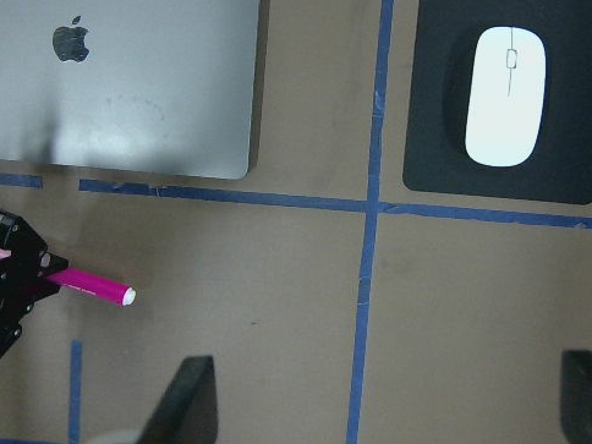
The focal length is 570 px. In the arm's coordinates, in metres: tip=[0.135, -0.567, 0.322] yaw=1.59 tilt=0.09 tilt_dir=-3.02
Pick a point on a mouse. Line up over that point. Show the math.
Mouse: at (509, 58)
Going straight down, the gripper lands at: (362, 222)
Gap right in the image ≈ 0.119 m
Gap up in the image ≈ 0.132 m
Image right, in the arm's axes = (cos(yaw), sin(yaw)) = (cos(1.59), sin(1.59)) = (-0.019, 1.000)
Image up, in the arm's axes = (-sin(yaw), cos(yaw)) = (-1.000, -0.019)
Move = gap right · image right + gap up · image up = 0.119 · (-0.019, 1.000) + 0.132 · (-1.000, -0.019) = (-0.134, 0.116) m
Target = tip + move = (0.135, -0.567) + (-0.134, 0.116) = (0.001, -0.451) m
Distance to move = √((-0.134)² + 0.116²) = 0.177 m
Lined up to begin with (within 0.02 m)? 0.177 ≥ 0.02, so no
